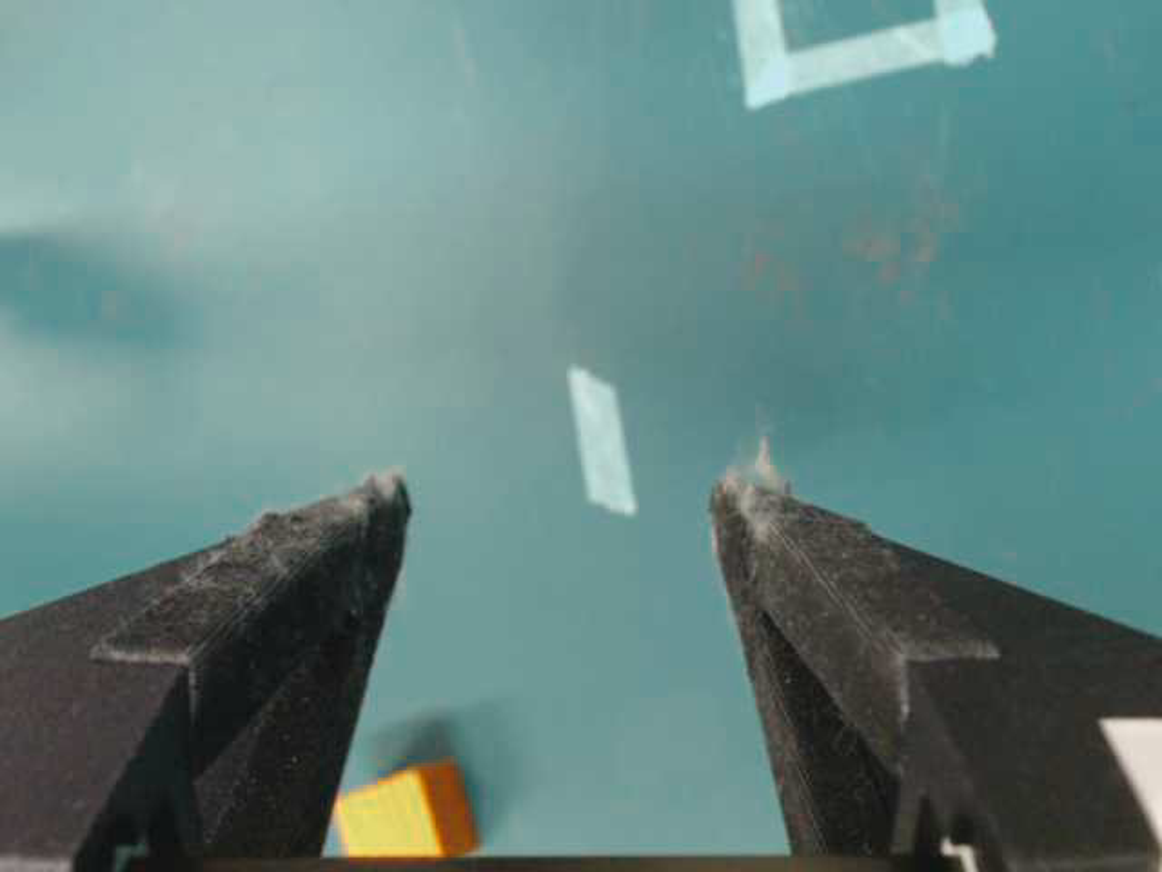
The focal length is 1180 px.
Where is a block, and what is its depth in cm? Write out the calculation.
Pixel: (403, 811)
Endpoints: (336, 836), (468, 803)
Apparent size = sqrt((468 - 336)^2 + (836 - 803)^2) = 136 px
Physical size ≈ 3.5 cm
Distance = focal length * physical size / apparent size = 1180 * 3.5 / 136 = 30.4 cm
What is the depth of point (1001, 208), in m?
0.310
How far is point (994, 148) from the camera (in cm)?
31.3
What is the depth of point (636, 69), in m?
0.346
